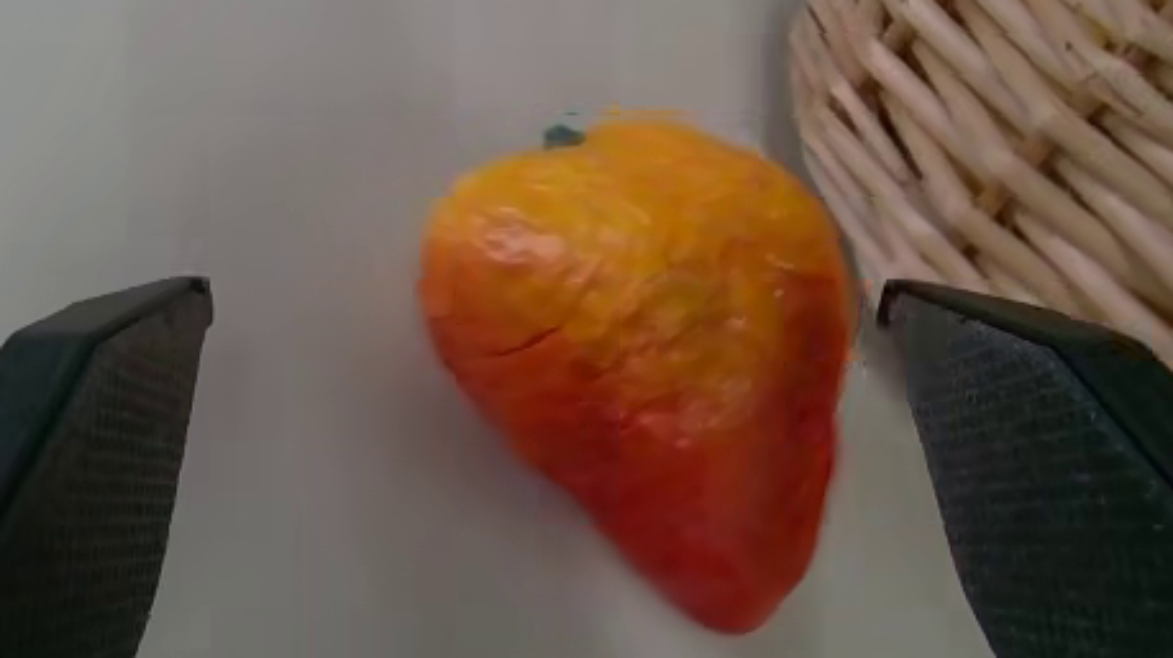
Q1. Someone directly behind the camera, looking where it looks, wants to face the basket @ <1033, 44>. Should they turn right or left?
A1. right

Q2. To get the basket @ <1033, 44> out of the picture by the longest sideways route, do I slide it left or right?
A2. left

